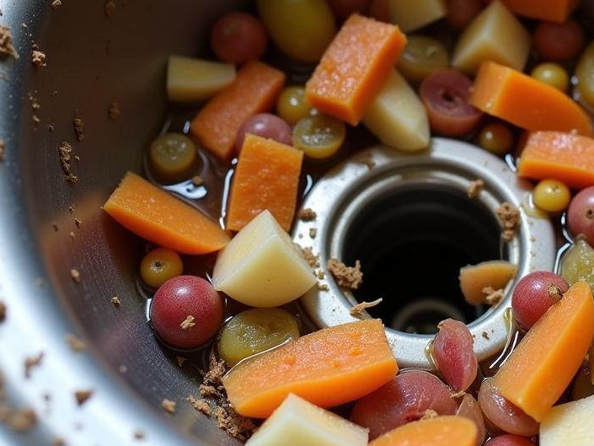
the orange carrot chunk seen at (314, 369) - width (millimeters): 20
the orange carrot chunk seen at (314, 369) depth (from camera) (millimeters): 386
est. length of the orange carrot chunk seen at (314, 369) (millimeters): 46
